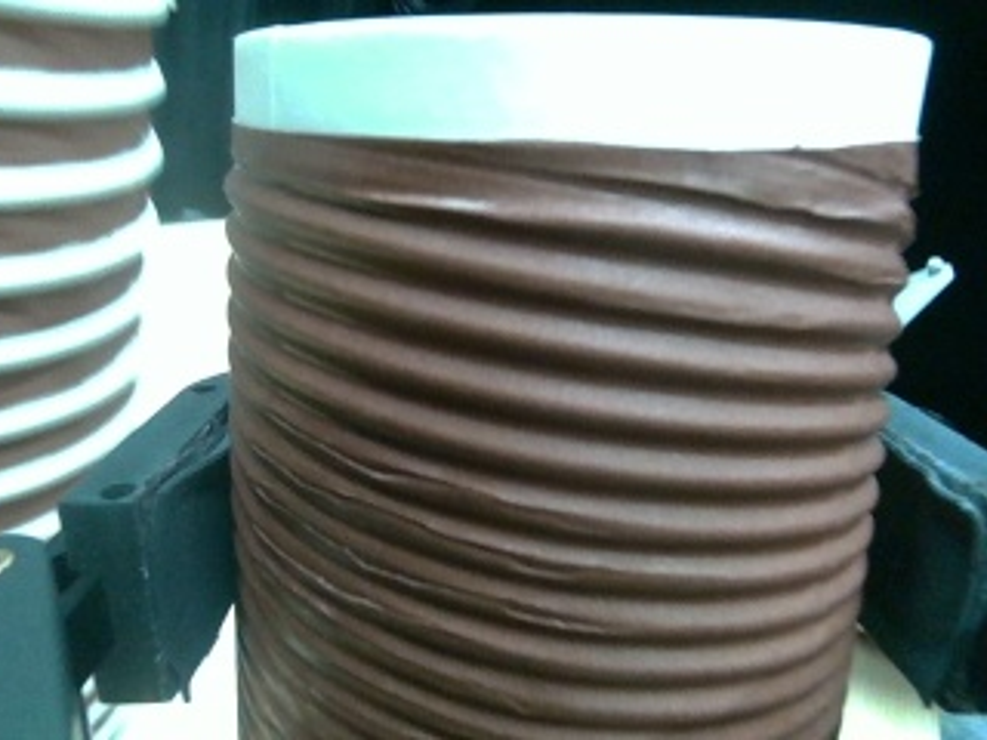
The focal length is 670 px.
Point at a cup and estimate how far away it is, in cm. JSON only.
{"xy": [569, 417], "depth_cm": 5.1}
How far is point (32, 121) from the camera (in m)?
0.105
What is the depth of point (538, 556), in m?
0.053
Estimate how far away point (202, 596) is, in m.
0.076
